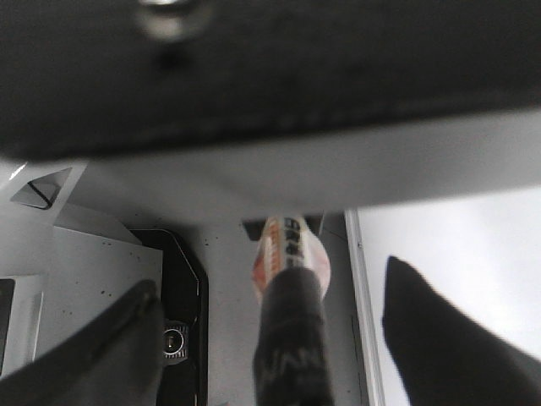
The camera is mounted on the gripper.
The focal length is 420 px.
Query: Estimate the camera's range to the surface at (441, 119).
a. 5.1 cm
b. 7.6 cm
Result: b
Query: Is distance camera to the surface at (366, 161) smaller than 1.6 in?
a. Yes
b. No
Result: b
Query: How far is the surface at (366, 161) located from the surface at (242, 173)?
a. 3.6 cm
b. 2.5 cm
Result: b
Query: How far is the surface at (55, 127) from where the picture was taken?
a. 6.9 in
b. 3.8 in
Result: b
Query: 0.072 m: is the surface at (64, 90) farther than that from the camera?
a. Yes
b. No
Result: a
